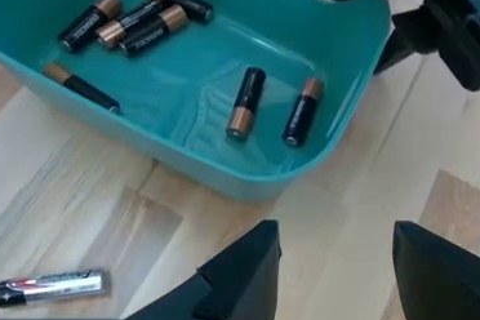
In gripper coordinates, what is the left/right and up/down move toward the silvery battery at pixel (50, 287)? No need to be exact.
14cm left and 7cm down
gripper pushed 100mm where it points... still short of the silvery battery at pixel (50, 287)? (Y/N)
N
